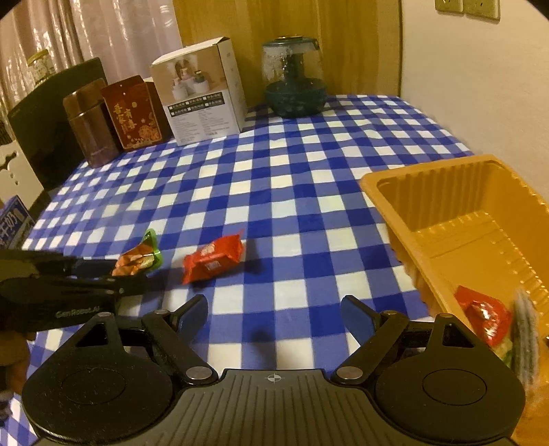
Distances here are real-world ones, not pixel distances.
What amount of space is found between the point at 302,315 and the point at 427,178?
0.171 metres

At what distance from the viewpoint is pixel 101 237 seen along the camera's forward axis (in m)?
0.307

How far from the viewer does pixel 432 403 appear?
0.040 metres

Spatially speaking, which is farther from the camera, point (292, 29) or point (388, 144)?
point (292, 29)

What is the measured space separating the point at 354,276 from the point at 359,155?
0.691 feet

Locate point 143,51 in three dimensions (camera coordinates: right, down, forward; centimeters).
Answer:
(-69.9, -100.3, 98.8)

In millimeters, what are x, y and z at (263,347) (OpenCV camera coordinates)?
(-8, 84, 185)

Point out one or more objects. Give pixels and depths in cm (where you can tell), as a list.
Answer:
- worktop (275,179): 33.3 cm
- dark red tin (134,114): 43.0 cm
- red foil sweet (484,316): 13.2 cm
- glass jar (294,79)
- brown canister (90,124): 41.3 cm
- grey ribbed packet (525,340)

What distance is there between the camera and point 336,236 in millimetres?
252

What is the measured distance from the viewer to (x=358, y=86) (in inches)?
20.50

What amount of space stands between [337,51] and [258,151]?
335mm

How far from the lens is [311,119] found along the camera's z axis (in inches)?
17.85

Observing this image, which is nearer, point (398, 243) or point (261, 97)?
point (398, 243)

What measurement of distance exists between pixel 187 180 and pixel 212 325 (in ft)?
0.800

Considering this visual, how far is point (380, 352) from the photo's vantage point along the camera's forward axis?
64 mm

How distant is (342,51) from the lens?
0.456m

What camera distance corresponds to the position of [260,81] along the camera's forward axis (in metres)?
0.502
